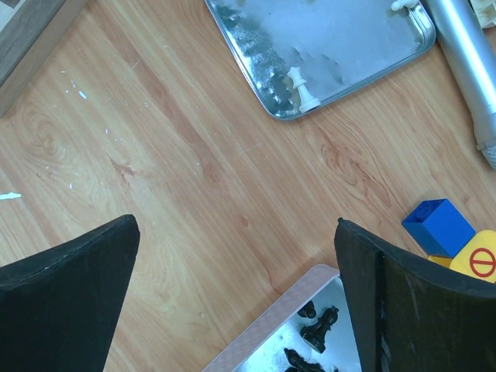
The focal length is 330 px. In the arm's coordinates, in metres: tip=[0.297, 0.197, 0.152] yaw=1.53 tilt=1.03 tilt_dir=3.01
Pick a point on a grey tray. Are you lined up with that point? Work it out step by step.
Grey tray: pixel (349, 40)
Where the gripper would land if lowered straight down: (220, 229)
Error right in the image ≈ 0.119 m
Error up in the image ≈ 0.177 m
Image right, in the arm's axes = (cos(yaw), sin(yaw)) = (cos(1.53), sin(1.53)) = (0.041, 0.999)
Image up, in the arm's axes = (-sin(yaw), cos(yaw)) = (-0.999, 0.041)
Move = error right × image right + error up × image up = 0.119 × (0.041, 0.999) + 0.177 × (-0.999, 0.041) = (-0.172, 0.126) m
New position = tip + move = (0.297, 0.197) + (-0.172, 0.126) = (0.125, 0.323) m
Distance to move = √((-0.172)² + 0.126²) = 0.213 m
Lined up (within 0.02 m)? 0.213 ≥ 0.02, so no
